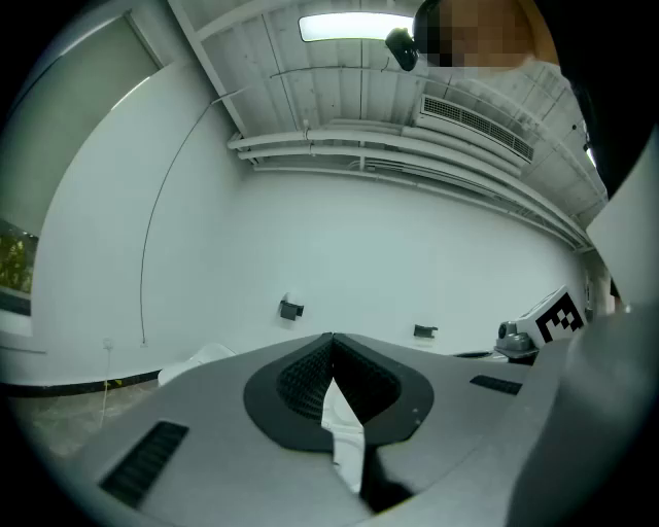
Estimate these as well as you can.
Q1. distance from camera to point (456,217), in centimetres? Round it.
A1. Roughly 143 cm.

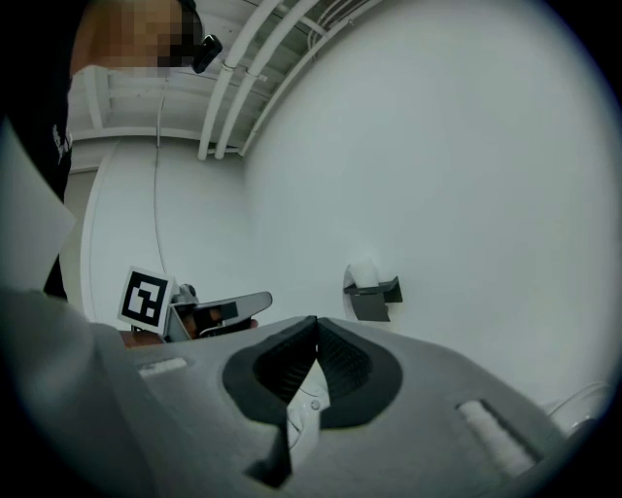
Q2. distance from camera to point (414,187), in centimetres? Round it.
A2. Roughly 41 cm.

